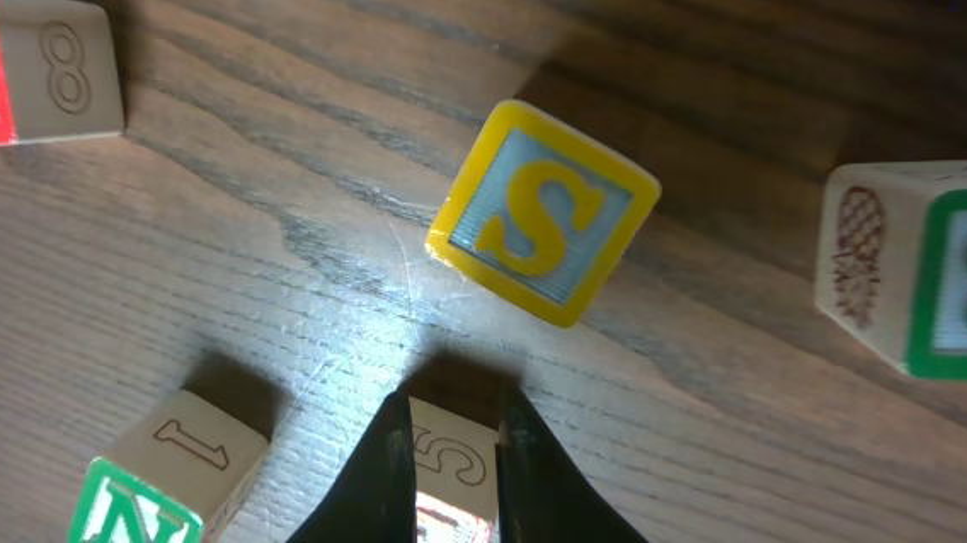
* **left-right and up-down from the gripper's centerline to the cube at pixel (552, 200):** right: 0.019 meters, up: 0.039 meters
